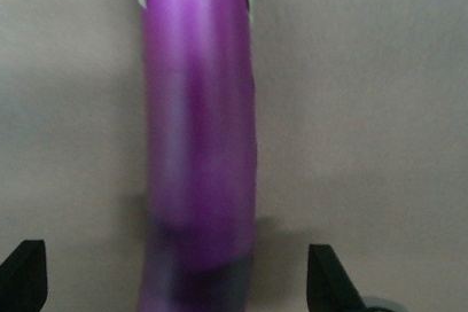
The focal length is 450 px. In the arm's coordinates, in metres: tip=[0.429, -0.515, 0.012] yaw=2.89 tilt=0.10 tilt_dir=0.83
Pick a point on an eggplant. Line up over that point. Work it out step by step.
Eggplant: at (200, 154)
Where the gripper would land: (177, 269)
Offset right in the image ~ 0.010 m
Offset up in the image ~ 0.051 m
Image right, in the arm's axes = (cos(yaw), sin(yaw)) = (cos(2.89), sin(2.89)) = (-0.969, 0.249)
Image up, in the arm's axes = (-sin(yaw), cos(yaw)) = (-0.249, -0.969)
Move = offset right * image right + offset up * image up = 0.010 * (-0.969, 0.249) + 0.051 * (-0.249, -0.969) = (-0.022, -0.047) m
Target = tip + move = (0.429, -0.515) + (-0.022, -0.047) = (0.407, -0.562) m
Distance to move = sqrt((-0.022)**2 + (-0.047)**2) = 0.052 m
Lined up already (within 0.02 m)? 0.052 >= 0.02, so no
